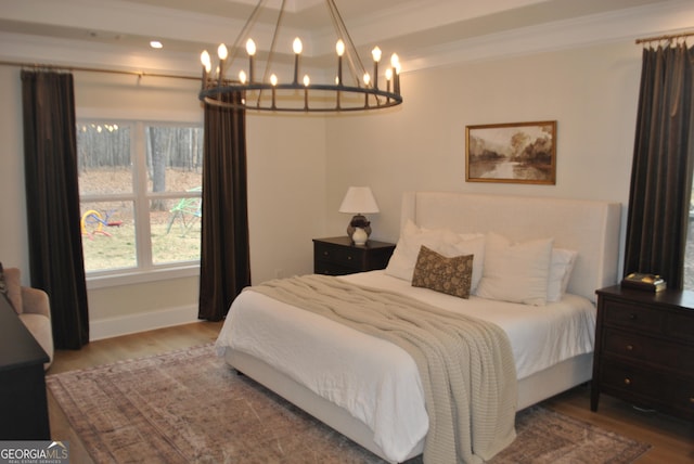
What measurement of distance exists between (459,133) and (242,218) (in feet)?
7.45

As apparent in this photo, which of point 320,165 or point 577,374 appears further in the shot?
point 320,165

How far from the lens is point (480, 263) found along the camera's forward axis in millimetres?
4059

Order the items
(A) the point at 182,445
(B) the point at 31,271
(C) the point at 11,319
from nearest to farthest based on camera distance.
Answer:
(C) the point at 11,319, (A) the point at 182,445, (B) the point at 31,271

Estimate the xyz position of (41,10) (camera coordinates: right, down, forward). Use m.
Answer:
(-2.18, -1.58, 4.07)

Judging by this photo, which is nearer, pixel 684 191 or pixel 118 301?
pixel 684 191

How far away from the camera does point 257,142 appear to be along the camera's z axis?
5.87m

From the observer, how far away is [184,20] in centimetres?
462

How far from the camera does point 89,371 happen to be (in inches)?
170

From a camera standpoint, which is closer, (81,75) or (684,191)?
(684,191)

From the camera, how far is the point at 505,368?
3164 millimetres

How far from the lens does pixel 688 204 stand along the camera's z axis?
3.52 metres

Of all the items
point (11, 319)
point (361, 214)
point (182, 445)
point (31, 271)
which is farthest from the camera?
point (361, 214)

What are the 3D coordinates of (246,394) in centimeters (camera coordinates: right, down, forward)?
(-68, 111, 389)

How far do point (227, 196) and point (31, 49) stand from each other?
201 centimetres

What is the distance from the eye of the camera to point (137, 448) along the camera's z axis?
10.4 feet

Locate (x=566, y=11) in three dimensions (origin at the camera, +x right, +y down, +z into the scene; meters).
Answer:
(1.47, -1.48, 3.82)

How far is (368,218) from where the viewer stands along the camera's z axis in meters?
5.91

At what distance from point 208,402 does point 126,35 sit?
2887mm

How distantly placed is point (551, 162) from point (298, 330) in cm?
228

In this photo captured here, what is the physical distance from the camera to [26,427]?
1899 millimetres

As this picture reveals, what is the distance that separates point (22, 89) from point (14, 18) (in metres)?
0.66

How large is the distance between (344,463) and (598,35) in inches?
127
